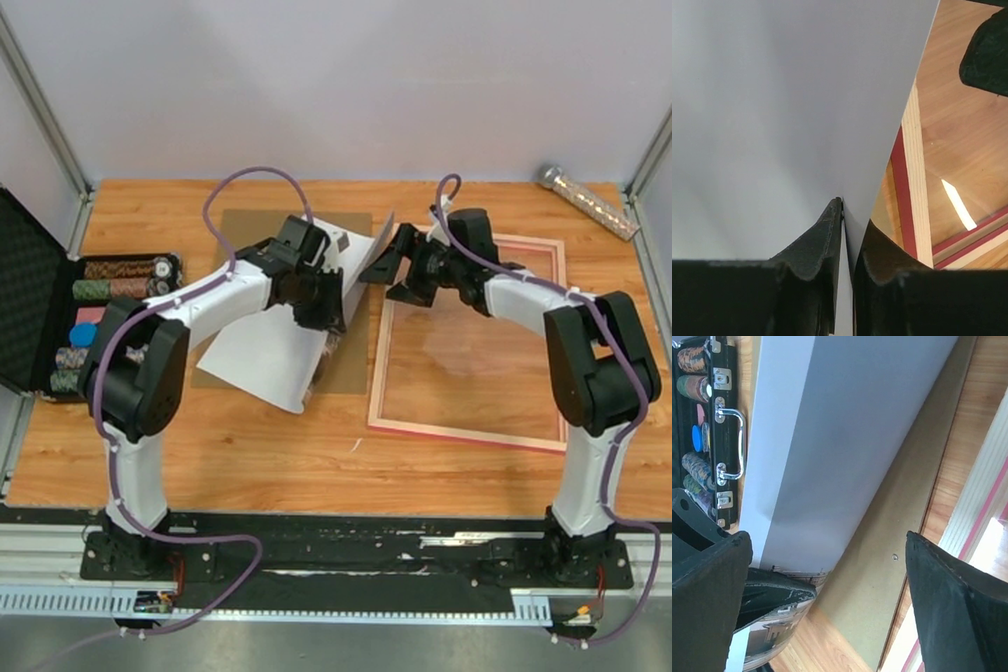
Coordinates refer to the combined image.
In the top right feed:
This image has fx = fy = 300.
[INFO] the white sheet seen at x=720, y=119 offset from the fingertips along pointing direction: 1.5 inches.
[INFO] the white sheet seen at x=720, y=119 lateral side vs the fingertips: Left.
